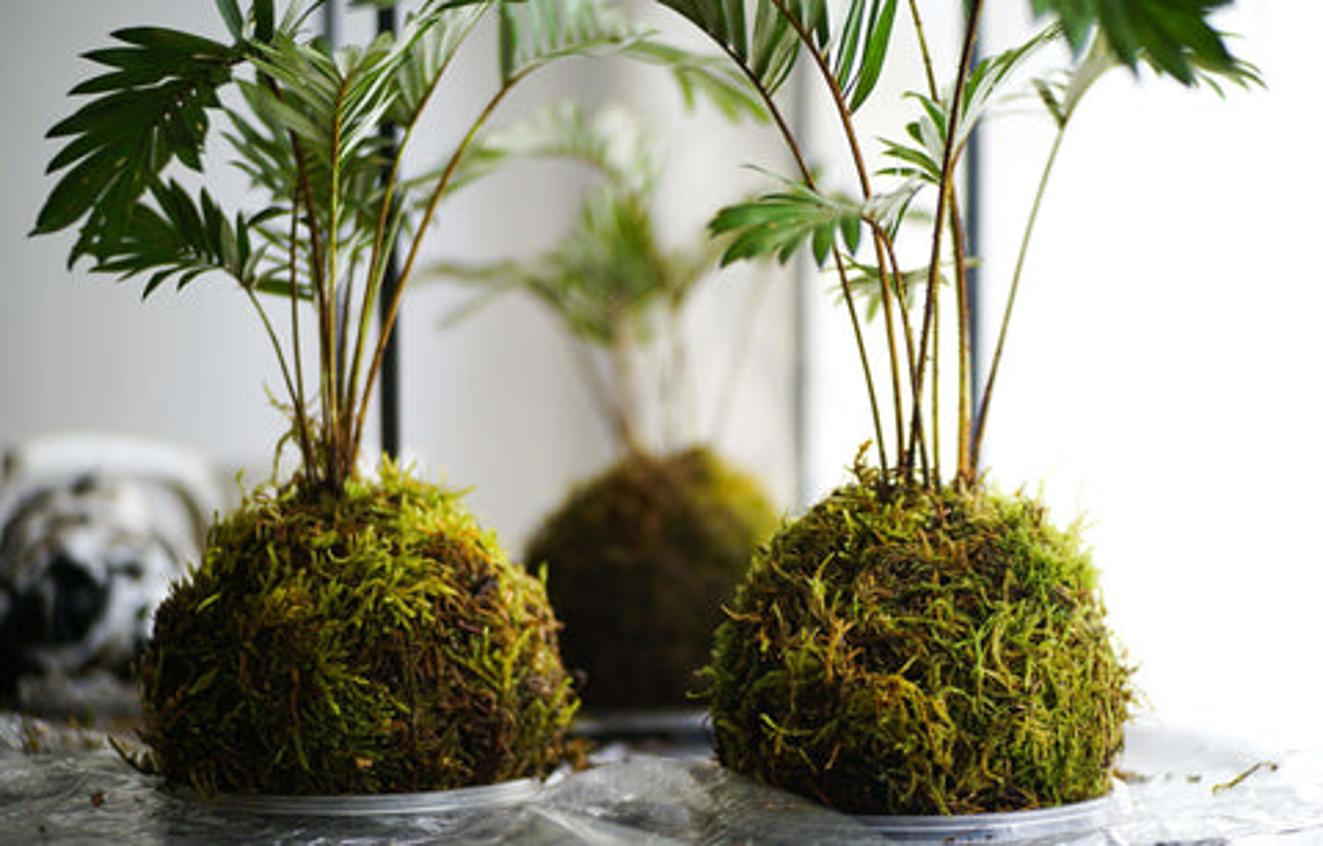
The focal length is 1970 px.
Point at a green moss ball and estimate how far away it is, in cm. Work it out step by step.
Position in the image: (356, 654)
Edges: (141, 665), (555, 648)
Apparent size = √((555 − 141)² + (665 − 648)²) = 414 px
Physical size ≈ 11.4 cm
Distance from the camera = focal length × physical size ÷ apparent size = 1970 × 11.4 ÷ 414 = 54.2 cm
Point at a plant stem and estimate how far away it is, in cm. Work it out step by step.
Position in the image: (417, 246)
Edges: (354, 442), (516, 75)
Apparent size = √((516 − 354)² + (442 − 75)²) = 401 px
Physical size ≈ 12.0 cm
Distance from the camera = focal length × physical size ÷ apparent size = 1970 × 12.0 ÷ 401 = 59.0 cm
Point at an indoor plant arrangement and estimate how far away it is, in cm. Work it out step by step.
Position in the image: (660, 475)
Edges: (599, 111), (665, 706)
Apparent size = √((665 − 599)² + (706 − 111)²) = 599 px
Physical size ≈ 29.3 cm
Distance from the camera = focal length × physical size ÷ apparent size = 1970 × 29.3 ÷ 599 = 96.4 cm
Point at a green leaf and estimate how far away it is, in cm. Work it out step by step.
Position in the image: (133, 128)
Edges: (48, 232), (199, 37)
Apparent size = √((199 − 48)² + (232 − 37)²) = 247 px
Physical size ≈ 7.0 cm
Distance from the camera = focal length × physical size ÷ apparent size = 1970 × 7.0 ÷ 247 = 55.8 cm
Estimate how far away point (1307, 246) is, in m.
0.80
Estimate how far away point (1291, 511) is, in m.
0.81
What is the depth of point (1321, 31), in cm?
78.6
